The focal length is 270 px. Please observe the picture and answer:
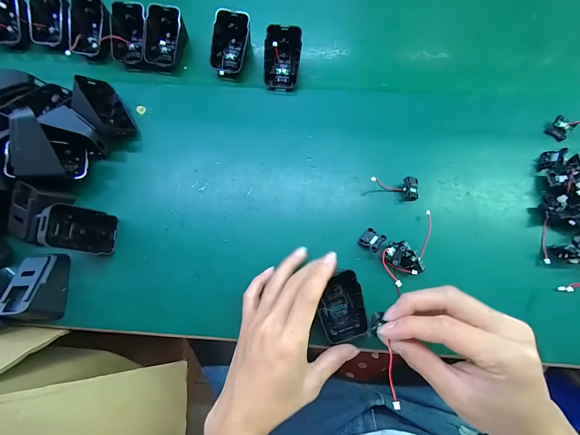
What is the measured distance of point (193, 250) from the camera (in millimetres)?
299

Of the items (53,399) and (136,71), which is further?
(136,71)

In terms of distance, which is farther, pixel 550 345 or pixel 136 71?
pixel 136 71

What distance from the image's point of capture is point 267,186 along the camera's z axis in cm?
31.4

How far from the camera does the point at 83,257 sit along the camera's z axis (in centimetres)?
30.1

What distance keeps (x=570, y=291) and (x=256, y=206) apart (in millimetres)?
338

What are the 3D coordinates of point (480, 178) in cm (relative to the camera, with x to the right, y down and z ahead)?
(21.7, -4.5, 31.0)

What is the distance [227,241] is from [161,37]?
285 mm

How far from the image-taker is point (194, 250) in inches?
11.78

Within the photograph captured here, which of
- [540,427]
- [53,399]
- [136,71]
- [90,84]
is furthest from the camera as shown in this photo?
[136,71]

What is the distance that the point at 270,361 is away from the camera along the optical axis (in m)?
0.218

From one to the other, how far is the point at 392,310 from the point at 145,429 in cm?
28.4

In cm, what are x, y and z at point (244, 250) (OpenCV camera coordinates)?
(-5.1, 3.7, 30.4)

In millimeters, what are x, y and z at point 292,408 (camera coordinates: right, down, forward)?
(2, 158, 225)

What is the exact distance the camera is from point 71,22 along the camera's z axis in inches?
14.01

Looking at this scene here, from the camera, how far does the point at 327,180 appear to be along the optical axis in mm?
315

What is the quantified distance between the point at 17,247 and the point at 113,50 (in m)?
0.262

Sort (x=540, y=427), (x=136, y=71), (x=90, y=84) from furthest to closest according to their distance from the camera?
1. (x=136, y=71)
2. (x=90, y=84)
3. (x=540, y=427)

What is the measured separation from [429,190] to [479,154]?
75mm

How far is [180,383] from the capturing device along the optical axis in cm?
32.9

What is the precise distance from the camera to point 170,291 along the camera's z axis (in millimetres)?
295

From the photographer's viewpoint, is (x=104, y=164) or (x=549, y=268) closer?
(x=549, y=268)

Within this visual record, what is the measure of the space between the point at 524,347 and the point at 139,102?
0.444m
